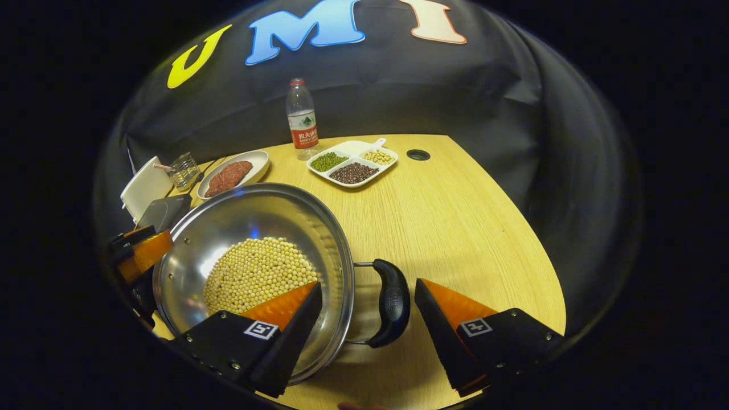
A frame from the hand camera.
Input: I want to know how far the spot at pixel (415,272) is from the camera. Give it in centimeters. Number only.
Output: 19.1
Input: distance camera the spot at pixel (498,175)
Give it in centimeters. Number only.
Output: 48.9
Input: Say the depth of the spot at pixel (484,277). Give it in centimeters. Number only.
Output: 17.2
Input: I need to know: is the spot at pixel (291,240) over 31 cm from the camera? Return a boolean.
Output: False
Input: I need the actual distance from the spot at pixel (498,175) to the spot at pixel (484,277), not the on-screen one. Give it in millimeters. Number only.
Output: 495
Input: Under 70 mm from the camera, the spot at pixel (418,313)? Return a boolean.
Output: False
